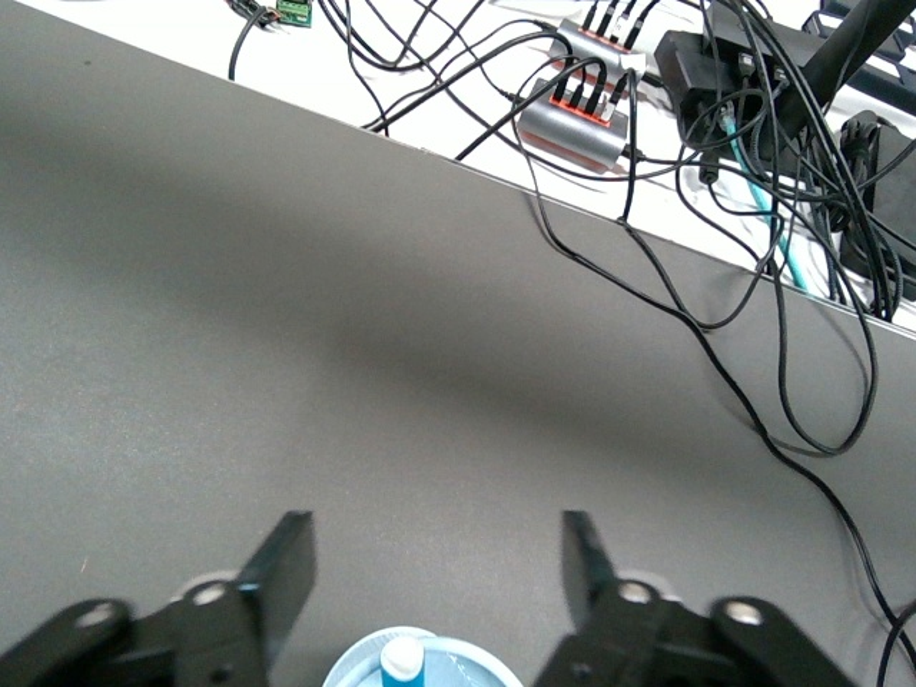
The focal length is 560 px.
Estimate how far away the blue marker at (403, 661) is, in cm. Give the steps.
True span ≈ 1.6 cm
Endpoints: (379, 661), (424, 661)
Span in pixels = 424 - 379 = 45 px
Depth = focal length · true span / span in pixels = 560 · 1.6 / 45 = 19.9 cm
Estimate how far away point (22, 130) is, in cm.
37.4
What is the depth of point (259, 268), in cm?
36.8
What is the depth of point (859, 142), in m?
0.544
